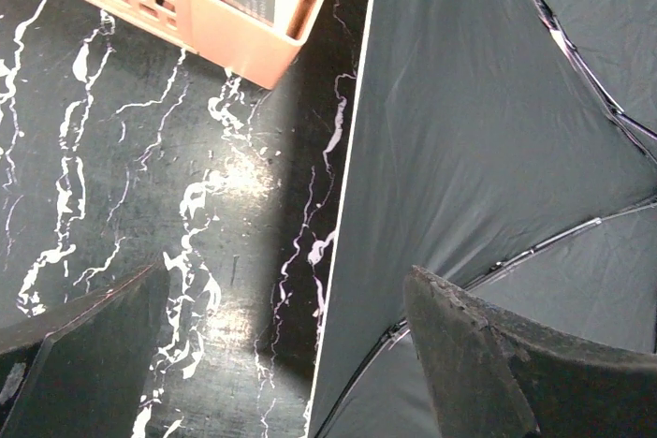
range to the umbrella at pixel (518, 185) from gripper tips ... 313mm
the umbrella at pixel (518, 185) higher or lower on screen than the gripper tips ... higher
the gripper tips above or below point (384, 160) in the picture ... below
